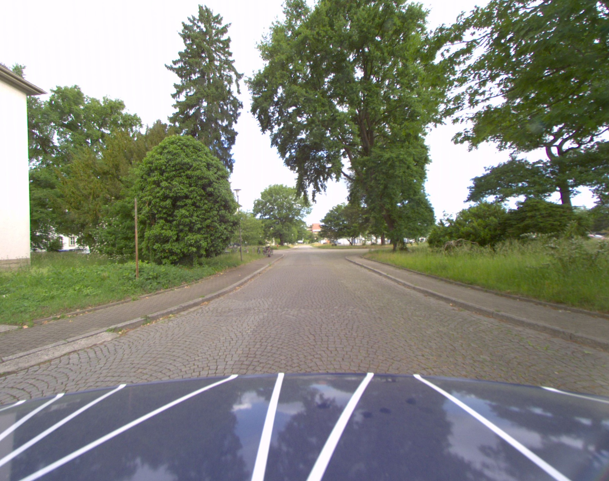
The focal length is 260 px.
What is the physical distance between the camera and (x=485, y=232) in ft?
56.3

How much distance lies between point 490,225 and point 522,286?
11258mm

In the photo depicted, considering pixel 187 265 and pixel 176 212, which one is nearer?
pixel 176 212

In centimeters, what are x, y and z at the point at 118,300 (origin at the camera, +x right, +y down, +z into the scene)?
(-509, 164, 674)

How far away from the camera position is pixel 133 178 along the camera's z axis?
48.4 feet

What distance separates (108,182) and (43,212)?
11.6m

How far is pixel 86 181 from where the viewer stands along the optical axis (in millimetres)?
17467

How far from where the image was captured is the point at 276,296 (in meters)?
8.30

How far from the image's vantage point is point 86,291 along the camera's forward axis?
699cm

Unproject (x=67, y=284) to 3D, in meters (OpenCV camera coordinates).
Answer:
(-6.68, 1.23, 6.82)

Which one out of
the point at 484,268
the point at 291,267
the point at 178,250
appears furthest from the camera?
the point at 291,267

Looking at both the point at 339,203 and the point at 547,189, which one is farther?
the point at 339,203

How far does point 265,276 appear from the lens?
13664mm

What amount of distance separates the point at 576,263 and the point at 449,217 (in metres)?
11.7

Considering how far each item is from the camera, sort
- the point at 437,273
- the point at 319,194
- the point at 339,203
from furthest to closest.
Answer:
the point at 339,203 > the point at 319,194 > the point at 437,273

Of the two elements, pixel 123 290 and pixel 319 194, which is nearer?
pixel 123 290

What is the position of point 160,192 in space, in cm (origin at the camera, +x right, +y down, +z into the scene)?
(-669, -223, 1166)

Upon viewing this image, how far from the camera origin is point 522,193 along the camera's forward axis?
18.8m

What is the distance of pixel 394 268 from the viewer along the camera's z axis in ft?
49.0

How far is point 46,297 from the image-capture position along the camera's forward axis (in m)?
6.08

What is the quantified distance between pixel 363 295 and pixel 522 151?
16.8 ft

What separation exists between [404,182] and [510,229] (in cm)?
834

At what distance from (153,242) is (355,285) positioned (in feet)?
29.5
